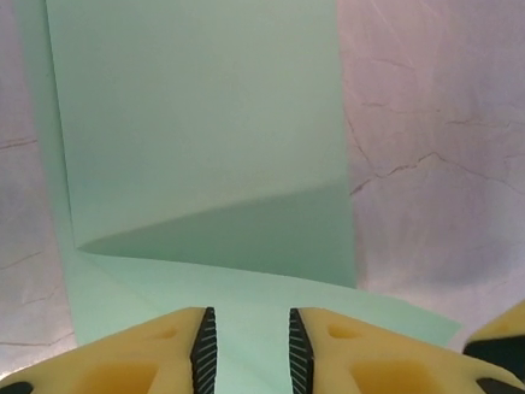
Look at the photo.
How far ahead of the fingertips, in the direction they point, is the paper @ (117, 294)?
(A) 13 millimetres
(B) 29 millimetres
B
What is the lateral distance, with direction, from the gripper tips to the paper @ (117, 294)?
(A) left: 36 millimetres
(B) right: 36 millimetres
A
